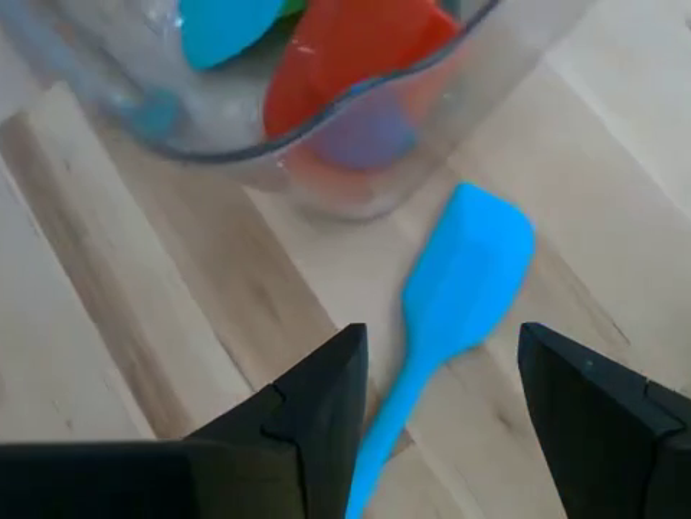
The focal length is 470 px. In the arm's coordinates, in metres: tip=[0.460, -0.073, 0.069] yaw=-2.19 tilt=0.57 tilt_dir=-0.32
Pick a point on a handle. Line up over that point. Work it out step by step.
Handle: pixel (395, 410)
Where the gripper would land: (467, 341)
Gap right in the picture ≈ -0.027 m
Gap up in the picture ≈ -0.026 m
Picture right, in the arm's axes = (cos(yaw), sin(yaw)) = (cos(-2.19), sin(-2.19)) = (-0.580, -0.814)
Picture up, in the arm's axes = (-sin(yaw), cos(yaw)) = (0.814, -0.580)
Move = gap right · picture right + gap up · picture up = -0.027 · (-0.580, -0.814) + (-0.026) · (0.814, -0.580) = (-0.006, 0.037) m
Target = tip + move = (0.460, -0.073) + (-0.006, 0.037) = (0.454, -0.036) m
Length of the move = √((-0.006)² + 0.037²) = 0.037 m
Lined up before the move (within 0.02 m)? 0.037 ≥ 0.02, so no
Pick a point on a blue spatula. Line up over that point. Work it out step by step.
Blue spatula: pixel (465, 278)
Where the gripper would land: (467, 341)
Gap right in the picture ≈ 0.000 m
Gap up in the picture ≈ 0.024 m
Picture right, in the arm's axes = (cos(yaw), sin(yaw)) = (cos(-2.19), sin(-2.19)) = (-0.580, -0.814)
Picture up, in the arm's axes = (-sin(yaw), cos(yaw)) = (0.814, -0.580)
Move = gap right · picture right + gap up · picture up = 0.000 · (-0.580, -0.814) + 0.024 · (0.814, -0.580) = (0.020, -0.014) m
Target = tip + move = (0.460, -0.073) + (0.020, -0.014) = (0.480, -0.087) m
Length of the move = √(0.020² + (-0.014)²) = 0.024 m
Lined up before the move (within 0.02 m)? 0.024 ≥ 0.02, so no
